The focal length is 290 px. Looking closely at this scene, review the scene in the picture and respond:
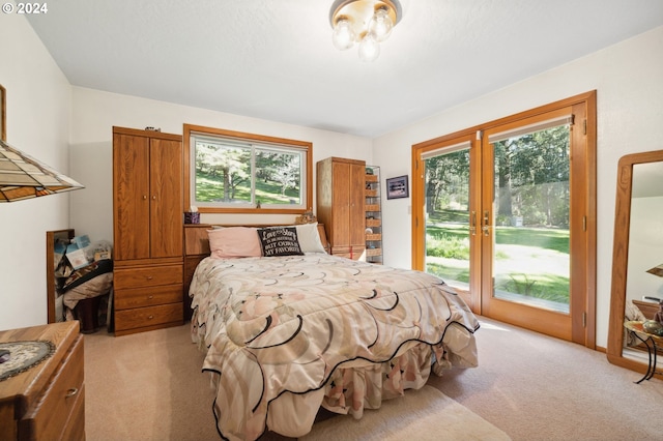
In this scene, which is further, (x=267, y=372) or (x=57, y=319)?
(x=57, y=319)

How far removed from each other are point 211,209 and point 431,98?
288 centimetres

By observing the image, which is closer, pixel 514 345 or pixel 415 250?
pixel 514 345

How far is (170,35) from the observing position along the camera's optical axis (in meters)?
2.09

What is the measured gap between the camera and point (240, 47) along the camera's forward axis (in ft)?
7.29

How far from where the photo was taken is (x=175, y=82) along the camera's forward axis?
280 cm

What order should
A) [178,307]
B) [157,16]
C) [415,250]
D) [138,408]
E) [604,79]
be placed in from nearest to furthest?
1. [138,408]
2. [157,16]
3. [604,79]
4. [178,307]
5. [415,250]

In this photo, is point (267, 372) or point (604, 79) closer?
point (267, 372)

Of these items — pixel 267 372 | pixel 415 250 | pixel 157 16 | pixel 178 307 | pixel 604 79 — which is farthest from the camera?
pixel 415 250

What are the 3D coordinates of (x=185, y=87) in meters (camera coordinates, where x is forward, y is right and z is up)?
(2.91, -1.48, 1.35)

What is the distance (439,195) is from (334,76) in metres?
1.99

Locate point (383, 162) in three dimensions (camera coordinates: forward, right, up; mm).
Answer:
(4555, 831, 930)

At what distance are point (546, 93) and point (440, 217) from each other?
5.40 ft

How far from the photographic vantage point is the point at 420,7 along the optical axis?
1.80 metres

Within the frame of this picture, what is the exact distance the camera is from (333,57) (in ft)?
7.75

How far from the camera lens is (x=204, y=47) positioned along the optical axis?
2229 mm

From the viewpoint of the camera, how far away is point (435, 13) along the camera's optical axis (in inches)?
73.1

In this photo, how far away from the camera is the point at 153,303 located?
2.76 meters

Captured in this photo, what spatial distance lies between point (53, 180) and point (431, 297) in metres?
1.87

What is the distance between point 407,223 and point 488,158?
1355 mm

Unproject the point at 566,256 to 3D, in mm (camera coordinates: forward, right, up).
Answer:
(2574, 2107, -321)

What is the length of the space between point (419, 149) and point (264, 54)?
241cm

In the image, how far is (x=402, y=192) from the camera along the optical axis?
4164 mm
